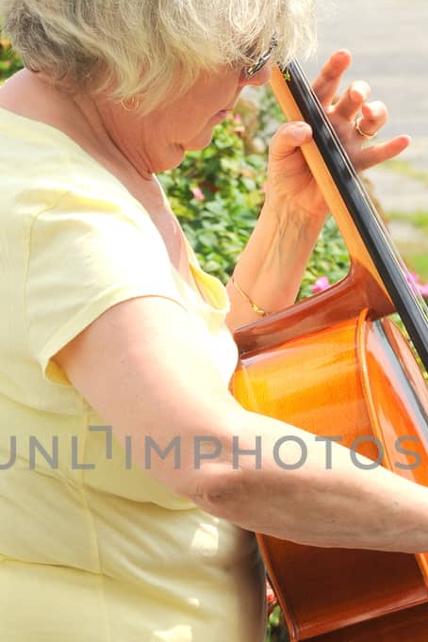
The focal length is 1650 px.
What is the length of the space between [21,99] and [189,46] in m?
0.21

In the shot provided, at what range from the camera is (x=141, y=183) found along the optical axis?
72.9 inches

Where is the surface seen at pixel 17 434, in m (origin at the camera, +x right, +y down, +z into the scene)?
(-0.20, 0.11, 1.66)

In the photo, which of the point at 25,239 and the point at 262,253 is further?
the point at 262,253

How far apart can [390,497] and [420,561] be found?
0.38m

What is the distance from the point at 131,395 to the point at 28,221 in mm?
215

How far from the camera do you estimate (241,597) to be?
1.85m

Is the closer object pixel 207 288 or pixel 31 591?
pixel 31 591

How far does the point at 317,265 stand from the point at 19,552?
226cm

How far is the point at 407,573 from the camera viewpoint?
6.58 feet

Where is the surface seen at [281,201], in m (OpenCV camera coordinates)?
(0.10, -0.17, 2.37)

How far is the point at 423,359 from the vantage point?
7.51 ft

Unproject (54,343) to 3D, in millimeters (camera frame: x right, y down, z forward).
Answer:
(-151, 21, 1556)

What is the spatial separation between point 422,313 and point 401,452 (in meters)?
0.35

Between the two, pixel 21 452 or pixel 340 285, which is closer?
pixel 21 452

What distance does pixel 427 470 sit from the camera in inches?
84.1

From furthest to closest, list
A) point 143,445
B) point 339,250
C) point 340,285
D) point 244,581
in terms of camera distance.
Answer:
point 339,250, point 340,285, point 244,581, point 143,445

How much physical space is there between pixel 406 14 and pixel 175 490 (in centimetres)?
1426

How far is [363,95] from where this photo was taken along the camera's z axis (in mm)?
2290

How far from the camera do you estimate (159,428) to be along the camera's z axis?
152 cm

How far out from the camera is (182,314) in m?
1.57

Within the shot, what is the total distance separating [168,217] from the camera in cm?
196

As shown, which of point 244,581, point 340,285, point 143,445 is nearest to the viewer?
point 143,445
